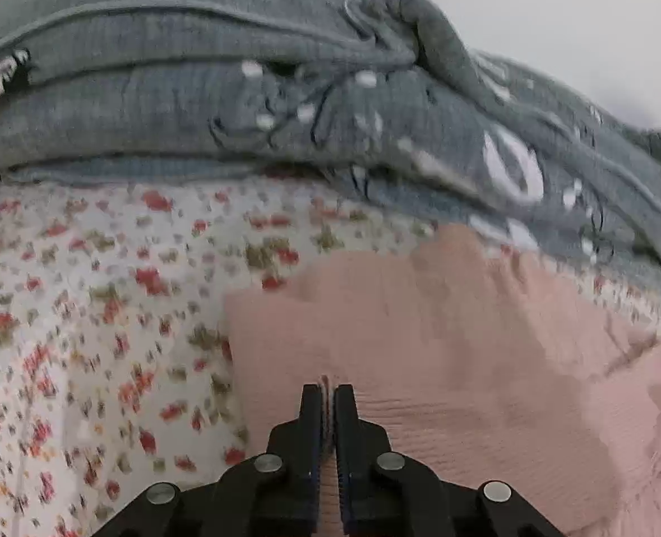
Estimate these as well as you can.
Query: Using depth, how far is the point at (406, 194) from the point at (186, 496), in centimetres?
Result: 32.1 centimetres.
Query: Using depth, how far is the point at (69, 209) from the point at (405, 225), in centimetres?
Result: 32.6 centimetres.
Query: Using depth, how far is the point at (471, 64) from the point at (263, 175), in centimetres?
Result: 25.8 centimetres.
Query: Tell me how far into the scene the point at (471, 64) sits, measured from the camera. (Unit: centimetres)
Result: 30.2 centimetres.
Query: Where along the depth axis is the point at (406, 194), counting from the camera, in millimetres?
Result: 335 millimetres.
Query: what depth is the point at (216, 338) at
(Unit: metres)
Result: 0.184 metres.
